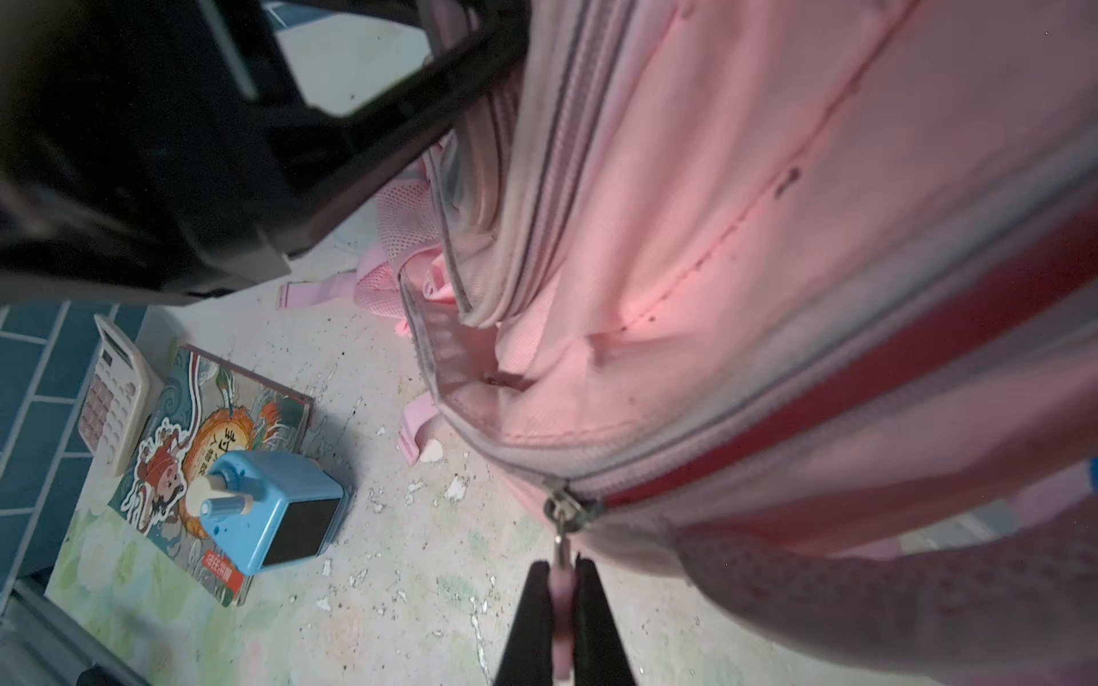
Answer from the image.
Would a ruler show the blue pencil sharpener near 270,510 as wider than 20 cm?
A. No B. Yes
A
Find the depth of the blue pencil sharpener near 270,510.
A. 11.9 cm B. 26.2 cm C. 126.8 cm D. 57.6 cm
B
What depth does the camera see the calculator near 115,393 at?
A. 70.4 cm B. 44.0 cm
B
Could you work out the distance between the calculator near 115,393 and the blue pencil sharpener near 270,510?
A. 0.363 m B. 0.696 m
A
